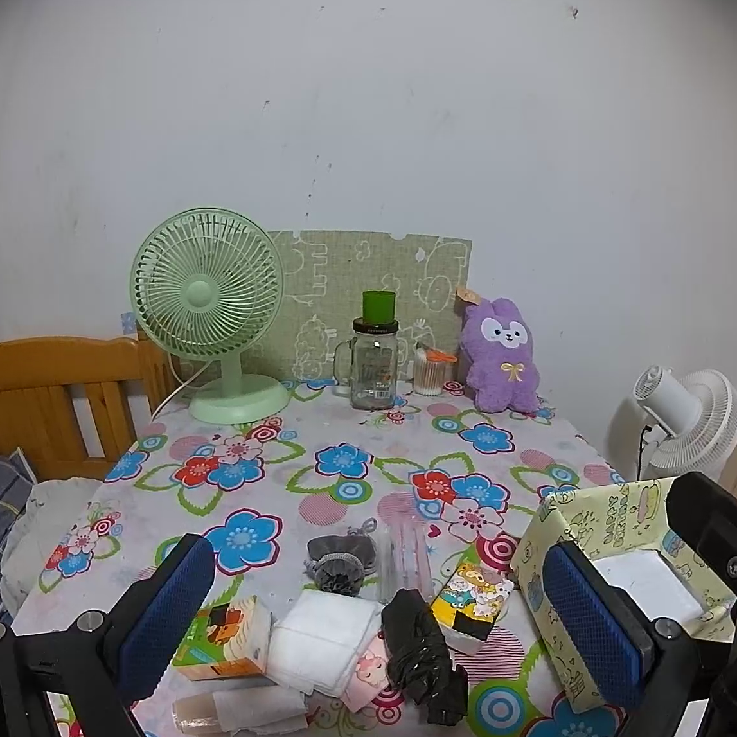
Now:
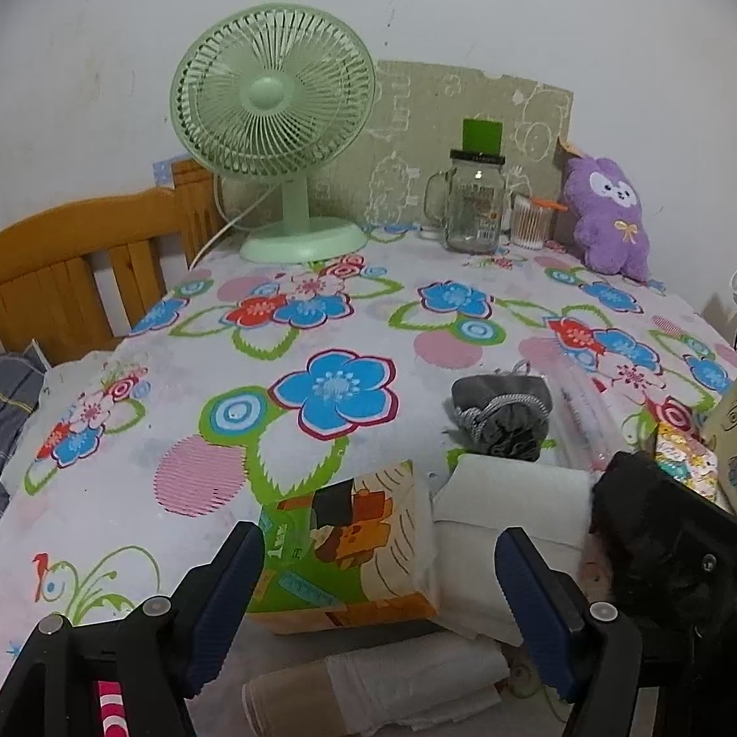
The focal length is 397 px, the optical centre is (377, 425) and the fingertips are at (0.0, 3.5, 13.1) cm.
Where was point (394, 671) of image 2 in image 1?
[245, 701]
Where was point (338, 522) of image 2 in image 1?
[219, 624]
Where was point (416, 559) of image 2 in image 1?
[247, 643]
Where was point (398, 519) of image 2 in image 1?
[242, 624]
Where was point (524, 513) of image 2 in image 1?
[325, 626]
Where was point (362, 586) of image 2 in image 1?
[224, 653]
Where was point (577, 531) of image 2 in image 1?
[356, 637]
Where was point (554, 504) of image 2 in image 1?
[345, 622]
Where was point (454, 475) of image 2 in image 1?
[298, 601]
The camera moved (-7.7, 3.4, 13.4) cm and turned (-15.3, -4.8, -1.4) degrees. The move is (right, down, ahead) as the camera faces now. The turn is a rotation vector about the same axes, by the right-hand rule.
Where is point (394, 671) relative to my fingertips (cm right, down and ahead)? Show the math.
Match in image 1: (245, 701)
Lens distortion: too large to triangulate
Depth ~ 11.8 cm
Right of the camera ~ 0.6 cm
Down from the camera ~ 8.5 cm
From the fingertips = (right, down, depth) - fingertips = (0.6, 8.5, 11.8) - (0.0, 3.5, 13.1) = (0.6, 5.0, -1.3) cm
Between the fingers? no
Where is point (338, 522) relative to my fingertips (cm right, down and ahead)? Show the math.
Match in image 1: (219, 624)
Lens distortion: too large to triangulate
Depth ~ 13.6 cm
Right of the camera = (x - centre x) * depth / focal length = (338 - 377) * 13.6 / 397 = -1.3 cm
Down from the camera = (y - centre y) * depth / focal length = (522 - 425) * 13.6 / 397 = 3.3 cm
From the fingertips = (right, down, depth) - fingertips = (-1.3, 3.3, 13.6) - (0.0, 3.5, 13.1) = (-1.3, -0.2, 0.5) cm
Between the fingers? maybe
